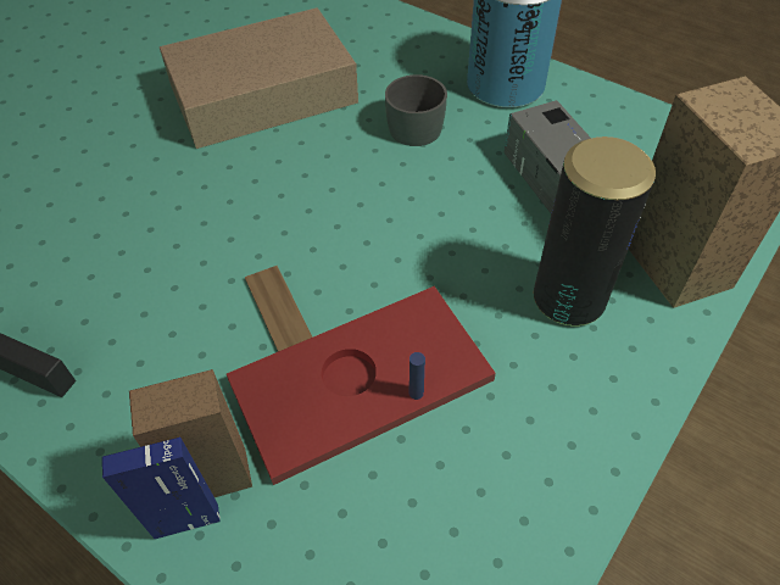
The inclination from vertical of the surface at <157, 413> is 90 degrees.
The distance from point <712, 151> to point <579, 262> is 10 centimeters.
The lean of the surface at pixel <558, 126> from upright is 90 degrees.
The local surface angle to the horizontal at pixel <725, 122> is 0 degrees.
